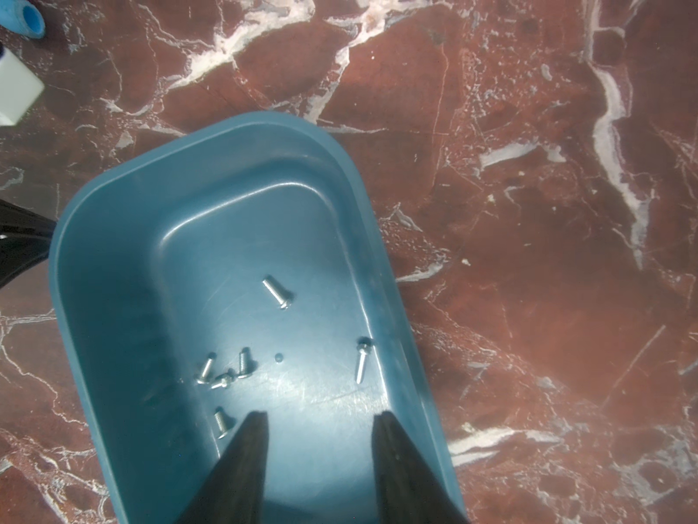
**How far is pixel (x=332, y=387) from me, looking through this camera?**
20.0 cm.

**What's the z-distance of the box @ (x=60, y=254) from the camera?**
13.4 cm.

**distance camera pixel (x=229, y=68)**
19.4 cm.

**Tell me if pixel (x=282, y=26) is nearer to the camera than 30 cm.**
Yes.

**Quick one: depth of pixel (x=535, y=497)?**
20.5 cm.

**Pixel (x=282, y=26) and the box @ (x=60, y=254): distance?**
18.5 cm.

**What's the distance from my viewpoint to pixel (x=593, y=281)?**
19.8 cm.

